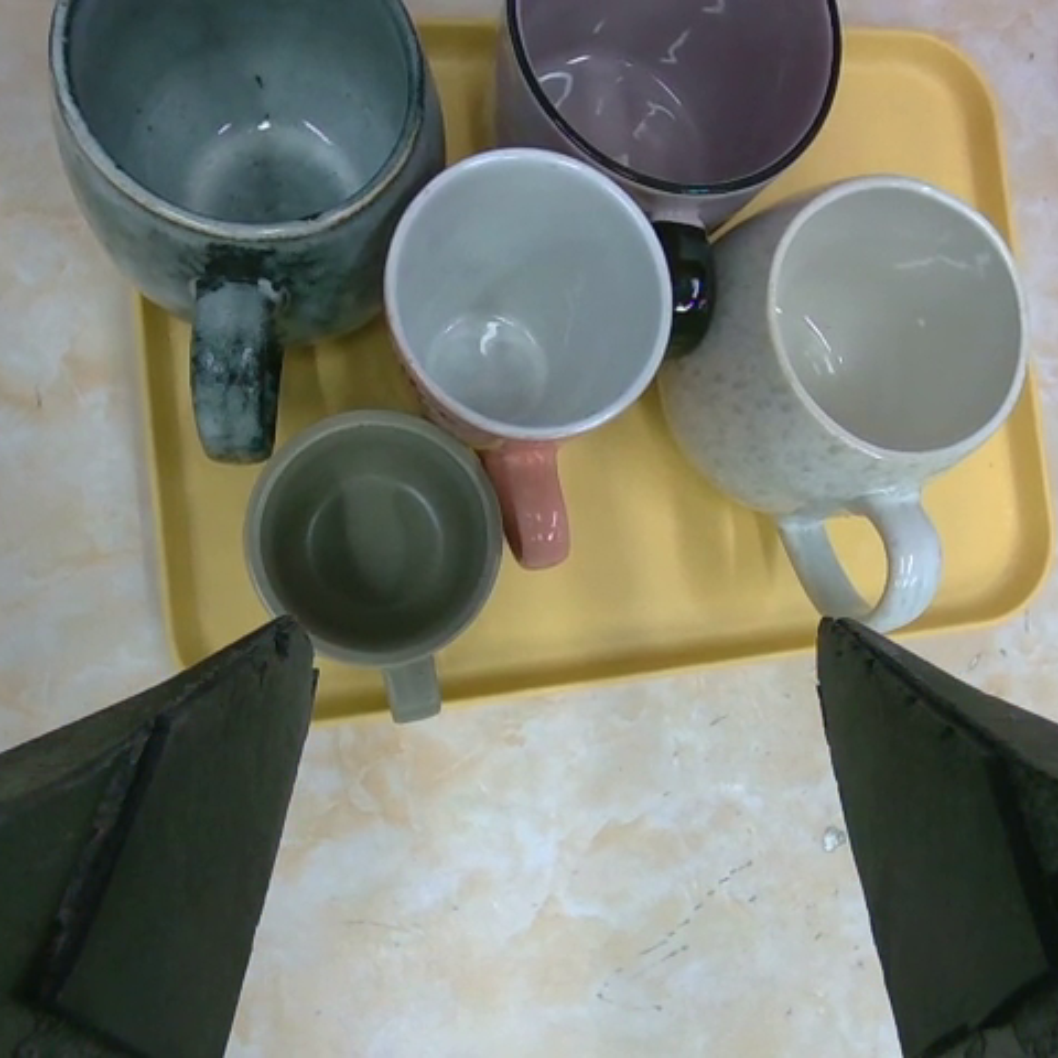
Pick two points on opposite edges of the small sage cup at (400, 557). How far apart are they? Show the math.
Physical size ≈ 6.5 cm
Edges: (280, 454), (472, 619)
Size in pixels = sqrt((472 - 280)^2 + (619 - 454)^2) = 253 px
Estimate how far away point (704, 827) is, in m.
0.295
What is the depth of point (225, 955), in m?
0.114
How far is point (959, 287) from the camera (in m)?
0.243
